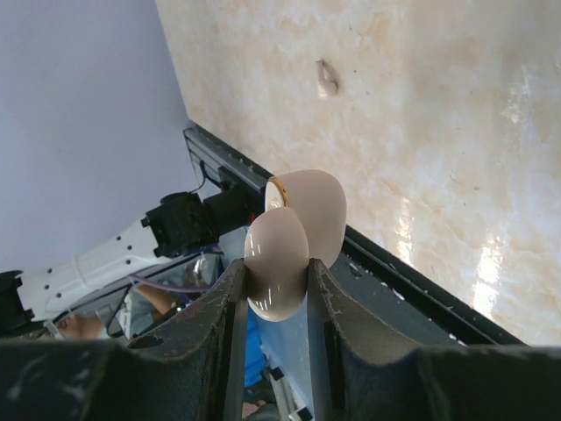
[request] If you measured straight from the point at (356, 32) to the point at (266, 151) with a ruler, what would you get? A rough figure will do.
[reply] Looks like 23 cm.
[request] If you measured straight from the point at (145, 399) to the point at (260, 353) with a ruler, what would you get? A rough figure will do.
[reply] Looks like 99 cm.
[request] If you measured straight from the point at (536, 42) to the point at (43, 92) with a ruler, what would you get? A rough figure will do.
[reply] Looks like 75 cm.
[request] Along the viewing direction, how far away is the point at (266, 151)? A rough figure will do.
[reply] Close to 48 cm.
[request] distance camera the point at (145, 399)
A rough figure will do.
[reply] 5 cm, roughly.
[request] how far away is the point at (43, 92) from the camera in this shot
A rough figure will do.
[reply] I'd estimate 68 cm.
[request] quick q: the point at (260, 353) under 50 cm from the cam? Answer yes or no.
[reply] no
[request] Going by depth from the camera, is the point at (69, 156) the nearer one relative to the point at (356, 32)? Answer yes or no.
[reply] no
